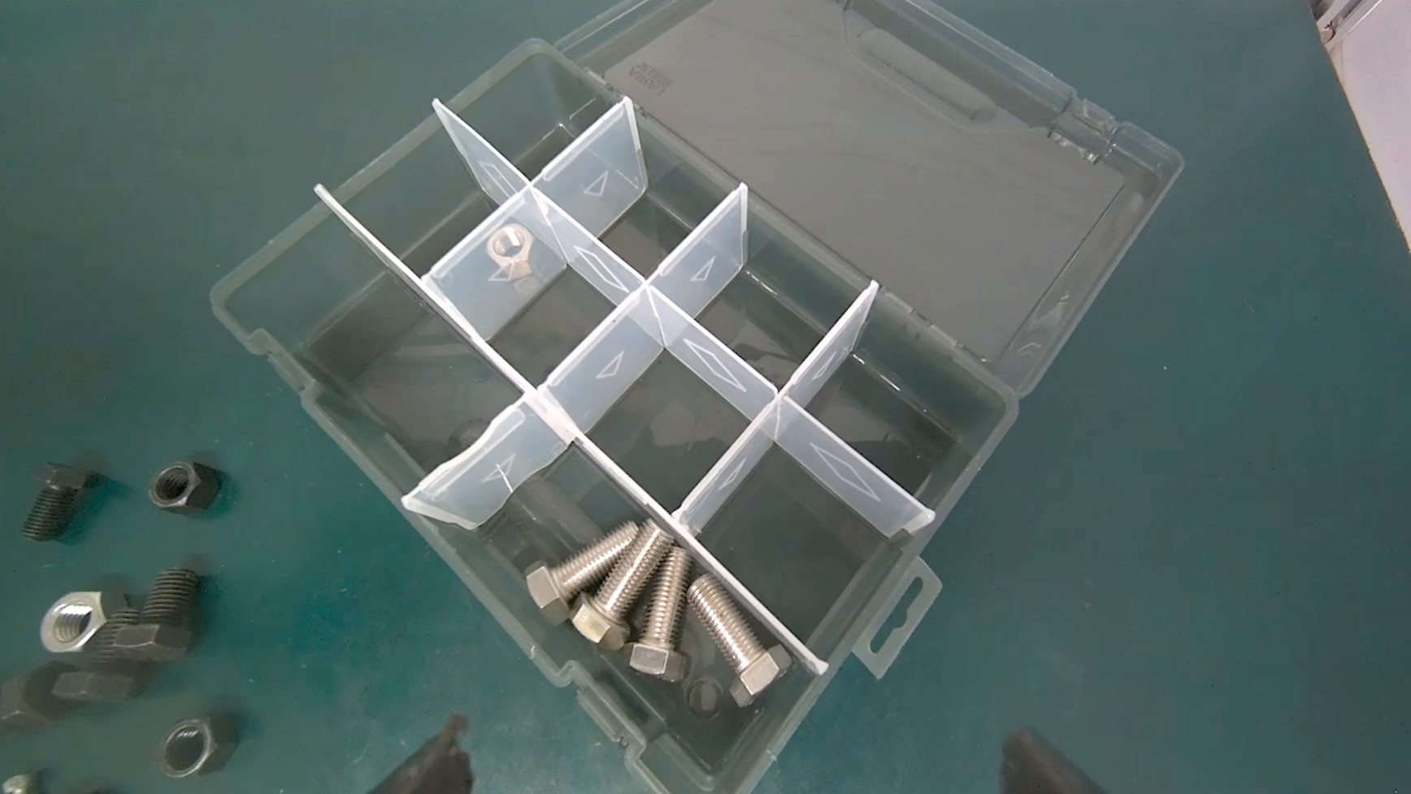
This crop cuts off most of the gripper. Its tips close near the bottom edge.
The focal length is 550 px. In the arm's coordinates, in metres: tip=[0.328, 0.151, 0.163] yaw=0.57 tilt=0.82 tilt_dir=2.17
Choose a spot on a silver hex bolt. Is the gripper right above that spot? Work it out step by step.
Silver hex bolt: pixel (760, 663)
Where the gripper would land: (736, 709)
Error right in the image ≈ 0.011 m
Error up in the image ≈ 0.017 m
Image right, in the arm's axes = (cos(yaw), sin(yaw)) = (cos(0.57), sin(0.57)) = (0.842, 0.540)
Image up, in the arm's axes = (-sin(yaw), cos(yaw)) = (-0.540, 0.842)
Move = error right × image right + error up × image up = 0.011 × (0.842, 0.540) + 0.017 × (-0.540, 0.842) = (0.000, 0.020) m
Goal = tip + move = (0.328, 0.151) + (0.000, 0.020) = (0.328, 0.171) m
Length of the move = √(0.000² + 0.020²) = 0.02000 m
Lined up (within 0.02 m)? 0.02000 ≥ 0.02, so no
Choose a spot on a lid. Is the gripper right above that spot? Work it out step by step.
Lid: pixel (922, 148)
Where the gripper would land: (736, 709)
Error right in the image ≈ 0.116 m
Error up in the image ≈ 0.288 m
Image right, in the arm's axes = (cos(yaw), sin(yaw)) = (cos(0.57), sin(0.57)) = (0.842, 0.540)
Image up, in the arm's axes = (-sin(yaw), cos(yaw)) = (-0.540, 0.842)
Move = error right × image right + error up × image up = 0.116 × (0.842, 0.540) + 0.288 × (-0.540, 0.842) = (-0.058, 0.305) m
Goal = tip + move = (0.328, 0.151) + (-0.058, 0.305) = (0.270, 0.456) m
Length of the move = √((-0.058)² + 0.305²) = 0.310 m
Lined up (within 0.02 m)? 0.310 ≥ 0.02, so no
